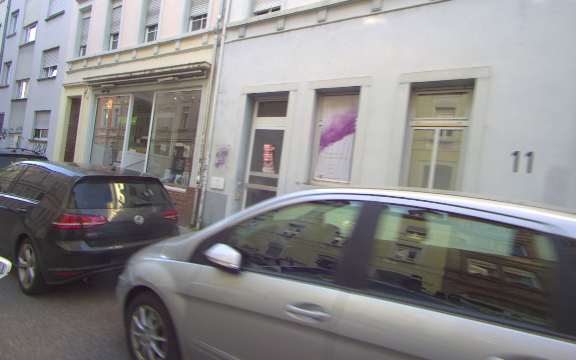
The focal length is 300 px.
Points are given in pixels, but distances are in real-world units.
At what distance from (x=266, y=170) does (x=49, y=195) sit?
166 inches

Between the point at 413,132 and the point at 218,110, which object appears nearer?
the point at 413,132

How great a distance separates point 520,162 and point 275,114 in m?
4.72

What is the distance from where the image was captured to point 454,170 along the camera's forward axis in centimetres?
512

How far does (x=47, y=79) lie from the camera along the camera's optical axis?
1279 centimetres

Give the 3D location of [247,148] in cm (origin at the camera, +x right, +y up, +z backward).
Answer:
(-100, 91, -711)

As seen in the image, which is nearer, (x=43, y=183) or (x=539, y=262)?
(x=539, y=262)

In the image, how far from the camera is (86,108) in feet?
35.9

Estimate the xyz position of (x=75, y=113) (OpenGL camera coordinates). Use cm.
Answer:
(-872, 293, -1207)

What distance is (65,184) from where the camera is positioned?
10.8 feet

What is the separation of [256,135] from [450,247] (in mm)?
5512

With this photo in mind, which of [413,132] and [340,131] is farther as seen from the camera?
[340,131]

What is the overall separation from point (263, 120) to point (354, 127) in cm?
229

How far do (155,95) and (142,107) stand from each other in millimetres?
4732

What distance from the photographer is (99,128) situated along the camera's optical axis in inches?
434

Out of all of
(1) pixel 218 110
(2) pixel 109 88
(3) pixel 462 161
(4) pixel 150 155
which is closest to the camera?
(3) pixel 462 161

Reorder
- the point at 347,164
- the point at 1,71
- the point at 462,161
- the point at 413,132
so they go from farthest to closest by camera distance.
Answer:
the point at 1,71, the point at 347,164, the point at 413,132, the point at 462,161

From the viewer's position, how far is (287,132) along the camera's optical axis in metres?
6.25

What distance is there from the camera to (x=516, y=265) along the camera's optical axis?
7.36 feet

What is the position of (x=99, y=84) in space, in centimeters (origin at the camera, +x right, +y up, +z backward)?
(-646, 339, -1007)

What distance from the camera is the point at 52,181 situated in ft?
11.3

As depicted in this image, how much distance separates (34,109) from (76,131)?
3274 millimetres

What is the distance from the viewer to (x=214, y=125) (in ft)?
24.4
